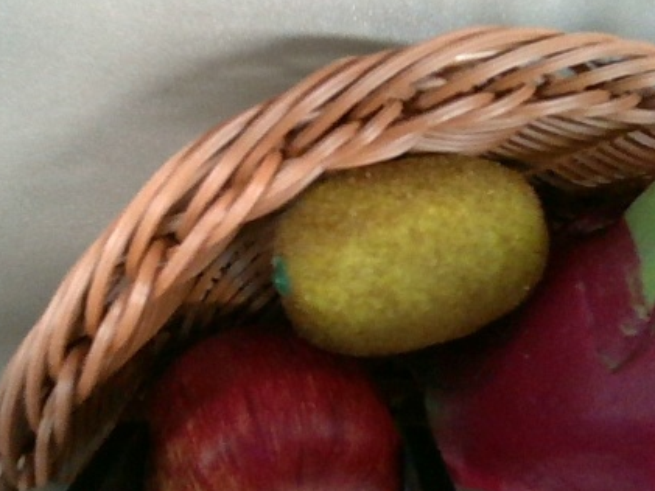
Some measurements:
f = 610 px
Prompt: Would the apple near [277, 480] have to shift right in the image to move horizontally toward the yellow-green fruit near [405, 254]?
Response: yes

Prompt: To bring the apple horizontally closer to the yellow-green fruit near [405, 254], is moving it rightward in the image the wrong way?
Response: no

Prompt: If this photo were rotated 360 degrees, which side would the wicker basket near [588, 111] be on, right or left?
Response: right

